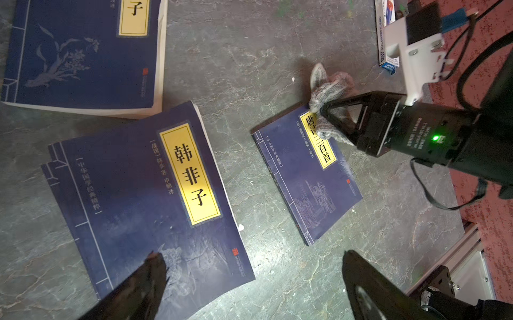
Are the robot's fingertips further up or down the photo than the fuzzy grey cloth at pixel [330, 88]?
Down
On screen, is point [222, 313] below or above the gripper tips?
Below
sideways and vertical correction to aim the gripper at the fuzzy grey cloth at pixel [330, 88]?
Right by 11.9 centimetres, up by 5.3 centimetres
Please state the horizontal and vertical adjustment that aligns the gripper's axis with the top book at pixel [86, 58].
Left by 17.3 centimetres, up by 9.1 centimetres
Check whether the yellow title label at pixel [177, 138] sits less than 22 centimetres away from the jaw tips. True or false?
True
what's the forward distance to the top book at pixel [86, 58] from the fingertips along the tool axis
Approx. 14.7 centimetres
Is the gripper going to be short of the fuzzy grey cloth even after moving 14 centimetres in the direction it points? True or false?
True
